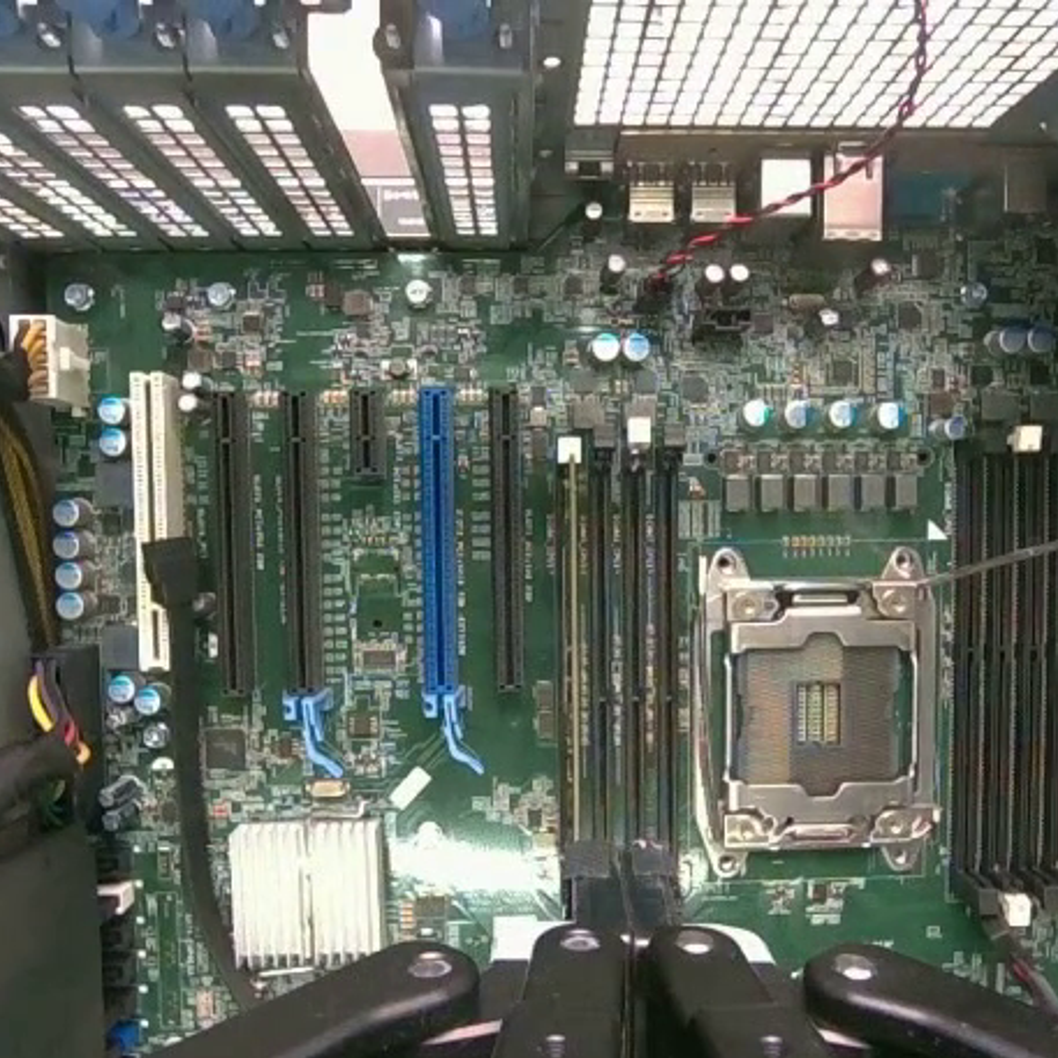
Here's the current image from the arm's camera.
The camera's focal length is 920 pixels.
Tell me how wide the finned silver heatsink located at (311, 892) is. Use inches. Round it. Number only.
2

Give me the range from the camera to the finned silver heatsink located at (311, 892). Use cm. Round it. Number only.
27

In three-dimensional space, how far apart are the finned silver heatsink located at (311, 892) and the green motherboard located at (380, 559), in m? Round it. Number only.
0.10

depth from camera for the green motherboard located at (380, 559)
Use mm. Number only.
279

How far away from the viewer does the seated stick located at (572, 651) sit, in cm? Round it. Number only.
28

